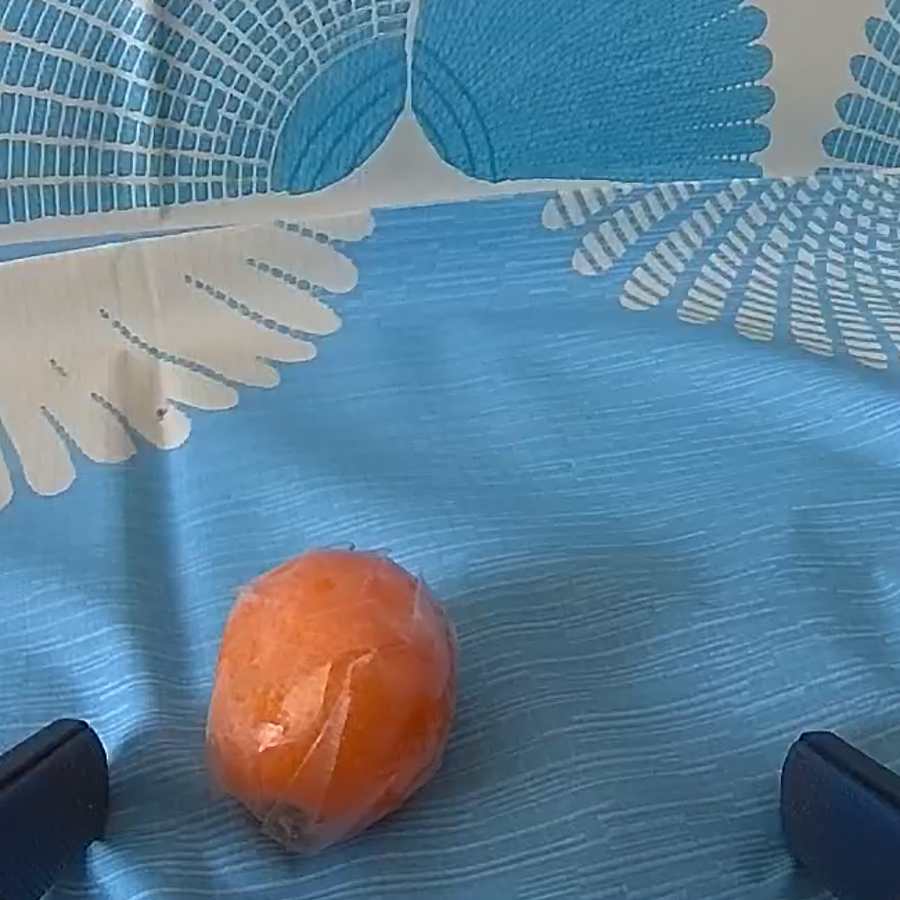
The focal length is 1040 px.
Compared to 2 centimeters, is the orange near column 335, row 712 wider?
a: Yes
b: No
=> a: Yes
